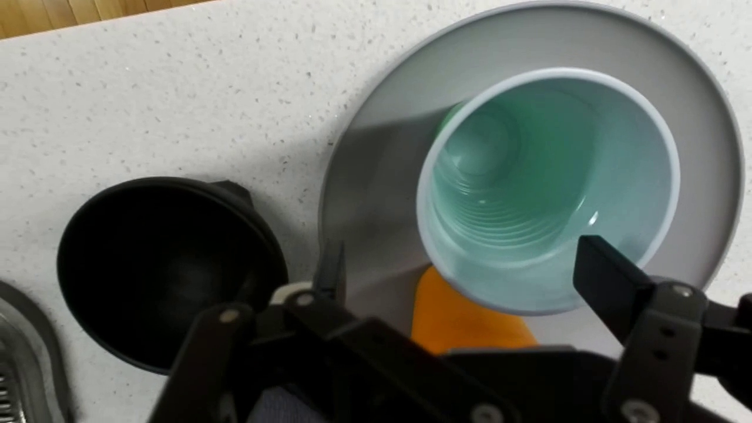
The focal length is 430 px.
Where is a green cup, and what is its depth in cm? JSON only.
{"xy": [540, 188], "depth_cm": 22.6}
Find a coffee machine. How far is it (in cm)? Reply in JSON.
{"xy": [17, 361], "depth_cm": 27.9}
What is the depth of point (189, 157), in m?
0.271
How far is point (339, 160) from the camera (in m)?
0.257
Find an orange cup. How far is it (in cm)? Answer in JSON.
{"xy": [467, 326], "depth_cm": 21.3}
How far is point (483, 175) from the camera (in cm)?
26.1
